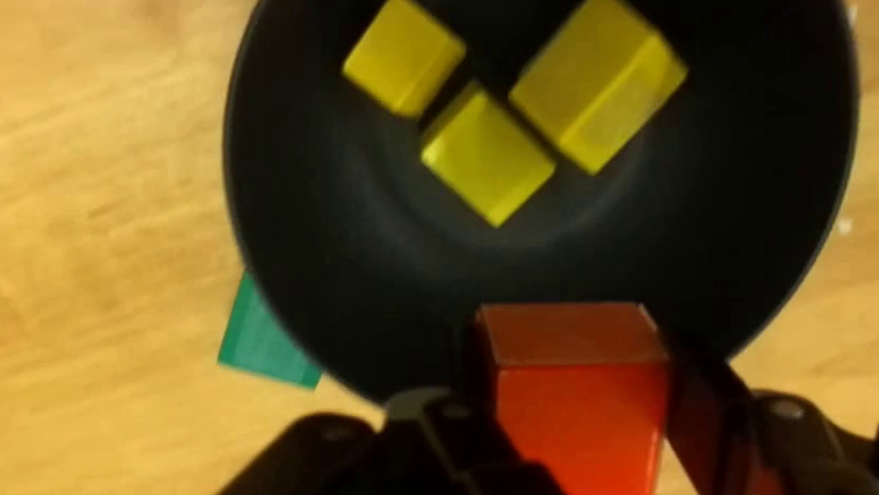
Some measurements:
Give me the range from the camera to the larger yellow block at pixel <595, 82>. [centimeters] Around 22.7 centimeters.
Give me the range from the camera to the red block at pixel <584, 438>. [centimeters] Around 15.3 centimeters.
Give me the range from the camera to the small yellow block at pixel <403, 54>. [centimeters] Around 22.9 centimeters.
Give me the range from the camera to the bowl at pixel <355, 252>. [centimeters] Around 26.8 centimeters.
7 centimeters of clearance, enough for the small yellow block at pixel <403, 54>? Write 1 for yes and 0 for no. 1
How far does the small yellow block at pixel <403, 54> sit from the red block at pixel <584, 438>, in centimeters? Around 13.1 centimeters.
